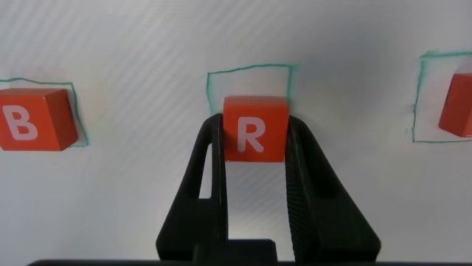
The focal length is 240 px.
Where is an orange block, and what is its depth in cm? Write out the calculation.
Location: (461, 107)
Endpoints: (455, 73), (455, 134)
Size in the image = 134 - 73 = 61 px
Actual size ~ 3.1 cm
Distance = focal length * actual size / size in the image = 240 * 3.1 / 61 = 12.2 cm
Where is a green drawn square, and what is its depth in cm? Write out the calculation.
Location: (249, 85)
Endpoints: (207, 94), (290, 80)
Size in the image = sqrt((290 - 207)**2 + (94 - 80)**2) = 84 px
Actual size ~ 4.3 cm
Distance = focal length * actual size / size in the image = 240 * 4.3 / 84 = 12.3 cm
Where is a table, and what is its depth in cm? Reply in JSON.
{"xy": [147, 44], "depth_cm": 11.4}
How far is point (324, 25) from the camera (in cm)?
11.1
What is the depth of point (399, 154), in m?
0.136
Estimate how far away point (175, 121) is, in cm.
12.8
